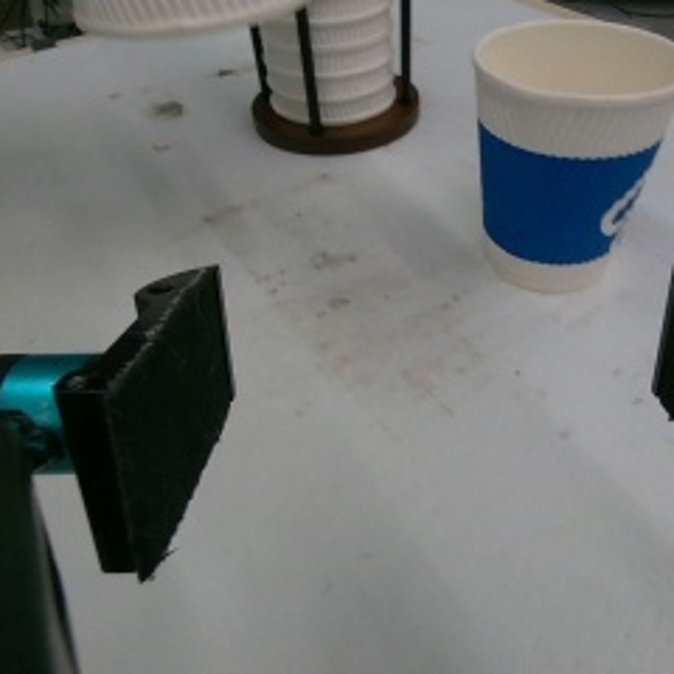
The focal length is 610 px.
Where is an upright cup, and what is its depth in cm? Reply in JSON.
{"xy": [571, 153], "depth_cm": 21.3}
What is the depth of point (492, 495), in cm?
19.8
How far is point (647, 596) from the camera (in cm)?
17.4
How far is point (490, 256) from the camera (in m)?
0.279
